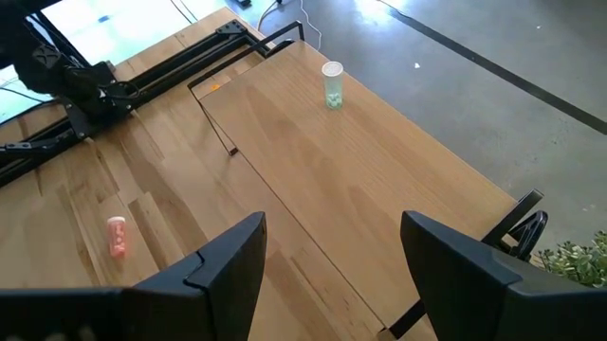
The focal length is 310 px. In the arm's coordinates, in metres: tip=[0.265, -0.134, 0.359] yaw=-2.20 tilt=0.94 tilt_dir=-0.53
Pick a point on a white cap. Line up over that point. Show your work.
White cap: at (332, 67)
Going straight down, the gripper lands at: (354, 332)
Offset right in the picture ≈ -0.004 m
Offset up in the picture ≈ 0.274 m
Picture right, in the arm's axes = (cos(yaw), sin(yaw)) = (cos(-2.20), sin(-2.20)) = (-0.589, -0.808)
Picture up, in the arm's axes = (-sin(yaw), cos(yaw)) = (0.808, -0.589)
Move = offset right × picture right + offset up × picture up = -0.004 × (-0.589, -0.808) + 0.274 × (0.808, -0.589) = (0.224, -0.158) m
Goal = tip + move = (0.265, -0.134) + (0.224, -0.158) = (0.489, -0.292) m
Distance to move = √(0.224² + (-0.158)²) = 0.274 m
Already lined up (within 0.02 m)? 0.274 ≥ 0.02, so no
